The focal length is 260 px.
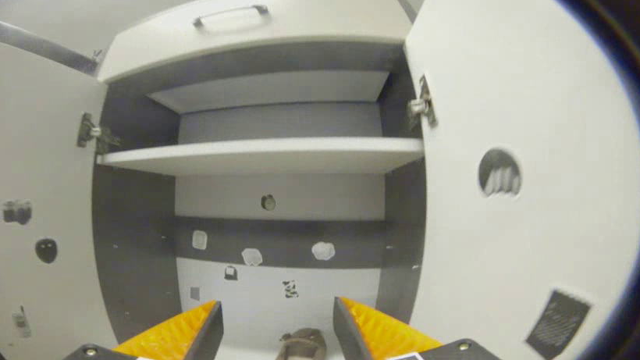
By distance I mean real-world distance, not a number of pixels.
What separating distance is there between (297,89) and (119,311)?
57.3 centimetres

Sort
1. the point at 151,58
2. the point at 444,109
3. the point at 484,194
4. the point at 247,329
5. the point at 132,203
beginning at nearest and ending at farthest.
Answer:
the point at 484,194 < the point at 444,109 < the point at 151,58 < the point at 132,203 < the point at 247,329

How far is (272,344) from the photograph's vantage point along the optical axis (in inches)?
18.01

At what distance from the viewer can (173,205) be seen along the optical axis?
523 mm

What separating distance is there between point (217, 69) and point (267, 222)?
363 millimetres

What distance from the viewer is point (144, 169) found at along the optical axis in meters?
0.394

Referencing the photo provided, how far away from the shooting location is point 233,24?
279 mm

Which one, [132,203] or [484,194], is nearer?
[484,194]

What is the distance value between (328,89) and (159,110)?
0.364m

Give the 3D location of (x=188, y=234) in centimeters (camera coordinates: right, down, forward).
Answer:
(-30.8, 14.5, 52.1)

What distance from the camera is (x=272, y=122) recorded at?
53.8 cm

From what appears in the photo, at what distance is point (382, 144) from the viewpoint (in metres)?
0.269

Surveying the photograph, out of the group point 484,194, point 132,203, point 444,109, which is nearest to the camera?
point 484,194

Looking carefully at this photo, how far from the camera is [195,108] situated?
0.510m

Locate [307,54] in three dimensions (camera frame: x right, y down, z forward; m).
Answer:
(-0.010, -0.194, 0.305)

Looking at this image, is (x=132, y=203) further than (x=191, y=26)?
Yes

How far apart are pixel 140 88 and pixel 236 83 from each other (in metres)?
0.175

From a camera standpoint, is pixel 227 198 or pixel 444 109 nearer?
pixel 444 109

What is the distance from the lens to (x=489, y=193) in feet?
0.477

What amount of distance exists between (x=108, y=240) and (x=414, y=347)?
446 millimetres

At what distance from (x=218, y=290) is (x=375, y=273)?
1.202ft

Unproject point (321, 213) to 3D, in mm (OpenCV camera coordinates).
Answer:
(5, 80, 525)

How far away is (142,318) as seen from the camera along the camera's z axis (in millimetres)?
339
